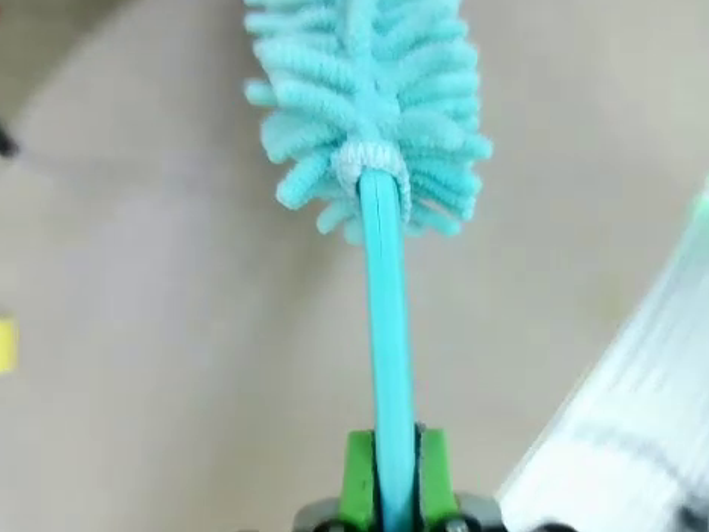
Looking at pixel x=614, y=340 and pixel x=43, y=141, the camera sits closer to pixel x=43, y=141.
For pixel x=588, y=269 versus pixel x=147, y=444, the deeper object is pixel x=588, y=269.
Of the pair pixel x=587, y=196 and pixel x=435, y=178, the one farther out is pixel x=587, y=196.
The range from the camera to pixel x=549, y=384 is 14.1 in.
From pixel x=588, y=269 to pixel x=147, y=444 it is 12.5 in.
